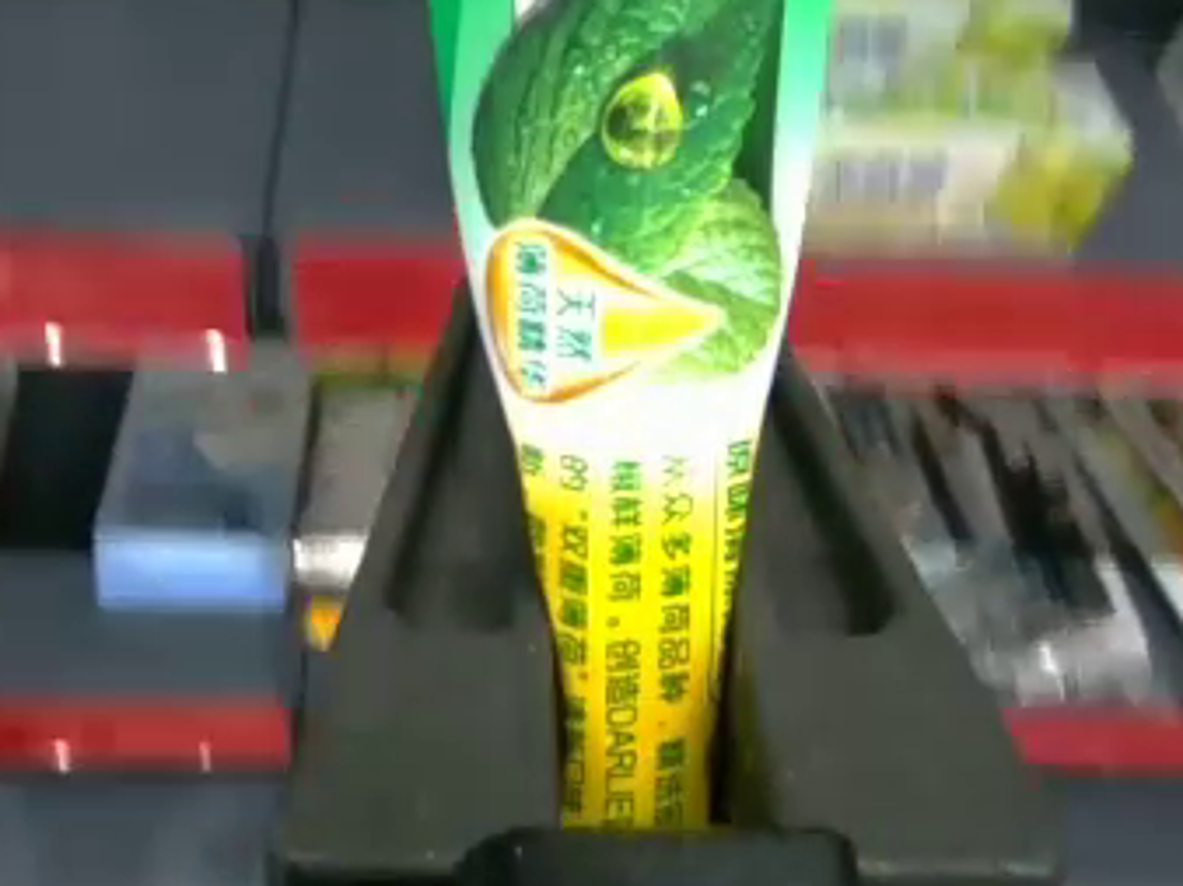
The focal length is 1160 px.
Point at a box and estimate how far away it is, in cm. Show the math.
Location: (201, 492)
Edges: (112, 471), (297, 493)
Size in pixels = √((297 − 112)² + (493 − 471)²) = 186 px
Physical size ≈ 11.7 cm
Distance = focal length × physical size / size in pixels = 1160 × 11.7 / 186 = 73.0 cm
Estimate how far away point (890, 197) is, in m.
0.381
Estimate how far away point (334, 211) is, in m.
0.381
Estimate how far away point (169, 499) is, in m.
0.733
